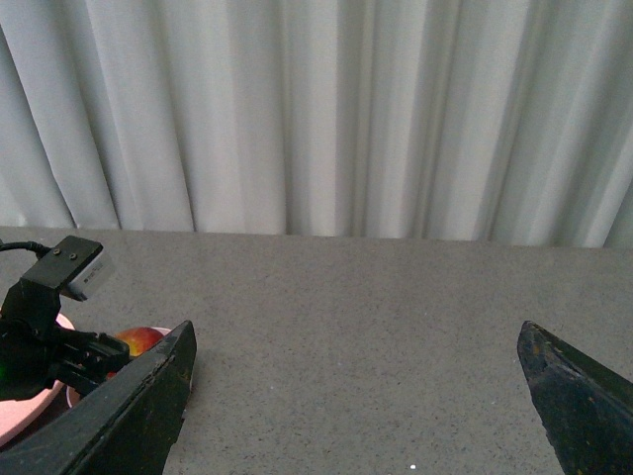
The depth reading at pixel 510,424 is 401 mm.
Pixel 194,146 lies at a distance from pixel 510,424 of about 603 mm.
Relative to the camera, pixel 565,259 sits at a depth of 673 mm.
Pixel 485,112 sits 628 mm from the camera.
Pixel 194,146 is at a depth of 673 mm.
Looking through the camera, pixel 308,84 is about 621 mm away.
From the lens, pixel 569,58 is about 588 mm away.
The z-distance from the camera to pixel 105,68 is 582 mm.
